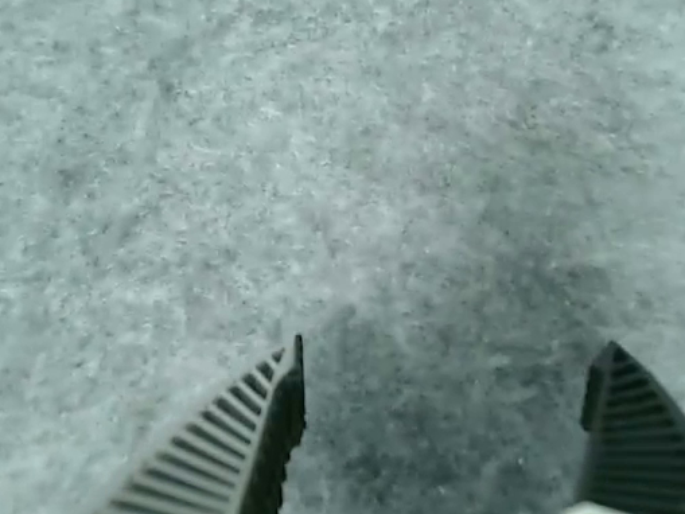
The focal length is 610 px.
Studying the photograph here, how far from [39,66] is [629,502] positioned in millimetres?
180

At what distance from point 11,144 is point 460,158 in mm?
124

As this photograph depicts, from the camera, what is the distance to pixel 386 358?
154 mm

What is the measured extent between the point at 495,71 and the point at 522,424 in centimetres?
10.1

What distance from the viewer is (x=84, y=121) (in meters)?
0.172

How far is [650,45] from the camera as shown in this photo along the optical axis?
184 mm

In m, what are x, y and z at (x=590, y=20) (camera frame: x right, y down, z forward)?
(0.077, -0.073, 0.186)

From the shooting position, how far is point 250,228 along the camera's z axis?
163mm

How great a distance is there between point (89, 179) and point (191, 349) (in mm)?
55

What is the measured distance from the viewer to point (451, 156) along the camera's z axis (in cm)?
17.1

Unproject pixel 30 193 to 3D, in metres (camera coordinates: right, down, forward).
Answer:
(-0.083, -0.017, 0.165)

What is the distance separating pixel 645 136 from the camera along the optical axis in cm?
17.4

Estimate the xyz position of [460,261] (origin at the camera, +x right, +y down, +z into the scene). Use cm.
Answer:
(3.2, 0.1, 16.2)

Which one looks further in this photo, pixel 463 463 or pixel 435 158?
pixel 435 158

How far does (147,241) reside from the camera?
0.162m

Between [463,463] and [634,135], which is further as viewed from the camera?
[634,135]

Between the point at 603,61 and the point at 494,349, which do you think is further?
the point at 603,61

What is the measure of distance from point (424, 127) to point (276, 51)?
49 mm

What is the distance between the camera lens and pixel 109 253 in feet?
0.527

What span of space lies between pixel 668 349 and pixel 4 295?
0.171m

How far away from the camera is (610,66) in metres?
0.181
